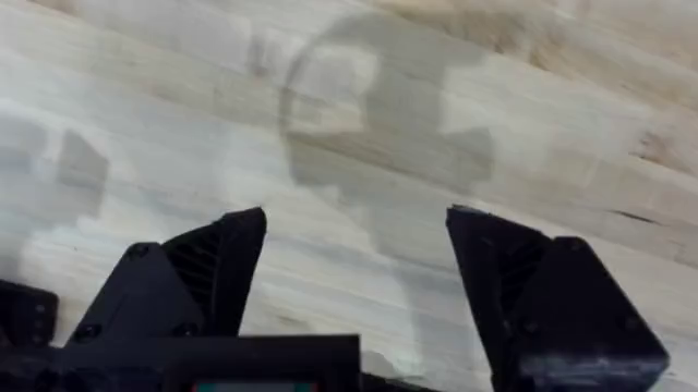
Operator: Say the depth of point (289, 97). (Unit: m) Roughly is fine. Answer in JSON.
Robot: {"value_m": 0.37}
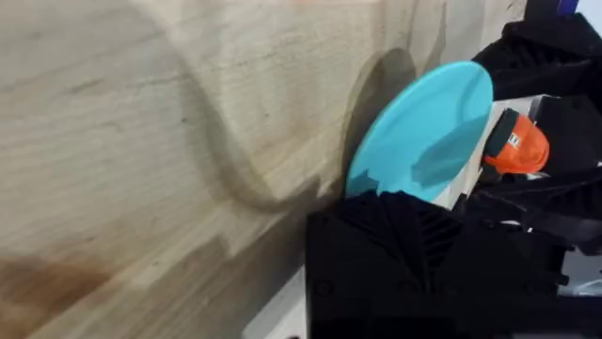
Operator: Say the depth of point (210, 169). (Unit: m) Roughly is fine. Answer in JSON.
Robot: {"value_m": 0.11}
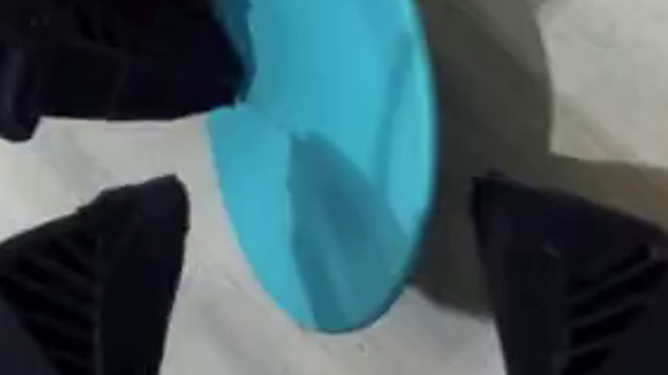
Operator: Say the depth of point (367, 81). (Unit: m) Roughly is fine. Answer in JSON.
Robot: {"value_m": 0.20}
